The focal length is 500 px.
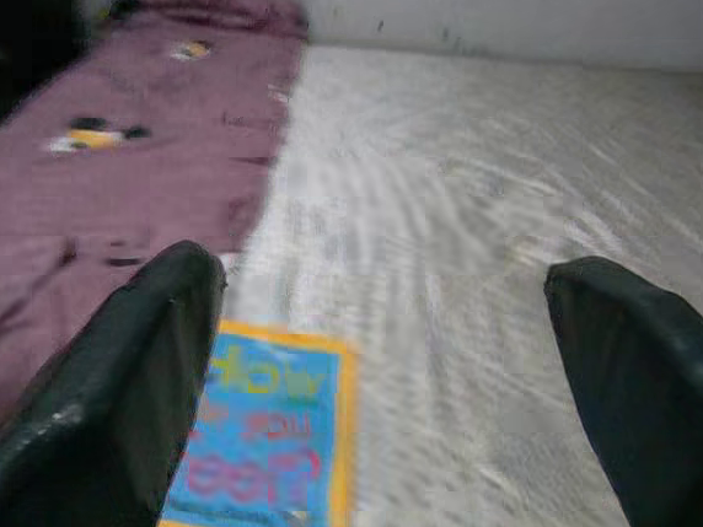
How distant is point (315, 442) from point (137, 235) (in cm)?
29.8

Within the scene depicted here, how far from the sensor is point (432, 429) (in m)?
0.398

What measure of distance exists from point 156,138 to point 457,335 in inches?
21.47

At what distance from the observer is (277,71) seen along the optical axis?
1.034m

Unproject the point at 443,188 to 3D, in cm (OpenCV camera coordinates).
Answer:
(13.4, -11.0, 73.5)

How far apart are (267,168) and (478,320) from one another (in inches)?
14.96

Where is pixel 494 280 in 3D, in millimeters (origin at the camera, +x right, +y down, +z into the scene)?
(160, 19, 563)

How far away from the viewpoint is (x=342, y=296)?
0.518 metres

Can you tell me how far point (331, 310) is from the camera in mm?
499

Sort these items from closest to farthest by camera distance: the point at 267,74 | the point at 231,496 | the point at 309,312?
the point at 231,496, the point at 309,312, the point at 267,74

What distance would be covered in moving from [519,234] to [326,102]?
52.0cm

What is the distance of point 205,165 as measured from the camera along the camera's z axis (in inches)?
27.25

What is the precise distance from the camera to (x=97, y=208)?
58.0 cm

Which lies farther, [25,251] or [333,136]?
[333,136]

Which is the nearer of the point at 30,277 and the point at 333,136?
the point at 30,277

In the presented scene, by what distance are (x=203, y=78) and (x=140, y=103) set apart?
16.2 cm

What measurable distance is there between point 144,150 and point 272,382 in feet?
1.537

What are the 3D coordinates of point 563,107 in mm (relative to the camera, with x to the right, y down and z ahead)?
(471, -347, 1107)

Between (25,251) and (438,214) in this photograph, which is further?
(438,214)

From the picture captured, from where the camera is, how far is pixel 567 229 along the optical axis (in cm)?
66.9

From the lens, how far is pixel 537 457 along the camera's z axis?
15.17 inches

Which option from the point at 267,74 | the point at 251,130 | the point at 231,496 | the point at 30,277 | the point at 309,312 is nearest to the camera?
the point at 231,496

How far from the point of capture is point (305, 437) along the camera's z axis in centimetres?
37.0
